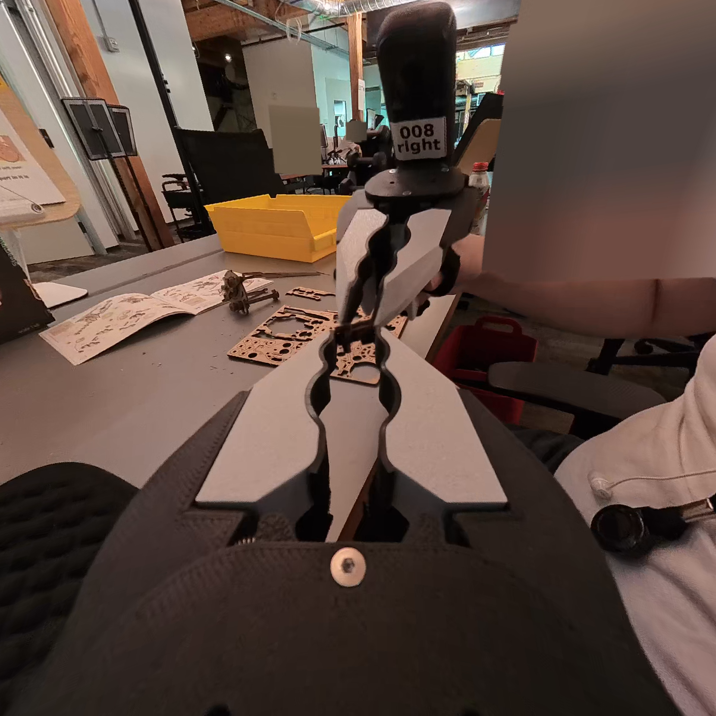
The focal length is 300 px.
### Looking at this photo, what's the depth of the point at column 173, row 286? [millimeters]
about 533mm

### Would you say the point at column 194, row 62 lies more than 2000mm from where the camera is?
yes

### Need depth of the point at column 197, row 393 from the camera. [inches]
about 11.6in

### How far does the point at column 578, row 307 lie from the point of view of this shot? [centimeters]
about 31.5cm

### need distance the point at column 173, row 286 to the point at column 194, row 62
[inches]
about 254.3in

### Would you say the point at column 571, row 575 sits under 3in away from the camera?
yes

